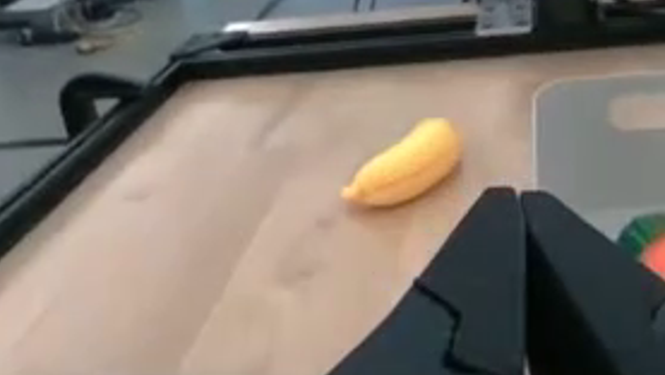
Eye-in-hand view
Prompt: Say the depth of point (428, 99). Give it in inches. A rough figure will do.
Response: Maybe 24 inches.

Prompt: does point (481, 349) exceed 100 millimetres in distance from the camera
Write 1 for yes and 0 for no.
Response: 0

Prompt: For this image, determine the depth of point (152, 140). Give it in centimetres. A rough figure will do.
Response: Its depth is about 63 centimetres.

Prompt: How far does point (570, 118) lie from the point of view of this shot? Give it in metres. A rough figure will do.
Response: It's 0.40 metres away.

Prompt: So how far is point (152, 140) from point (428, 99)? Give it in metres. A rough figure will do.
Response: Close to 0.22 metres.

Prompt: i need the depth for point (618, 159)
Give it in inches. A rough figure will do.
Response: Roughly 16 inches from the viewpoint.

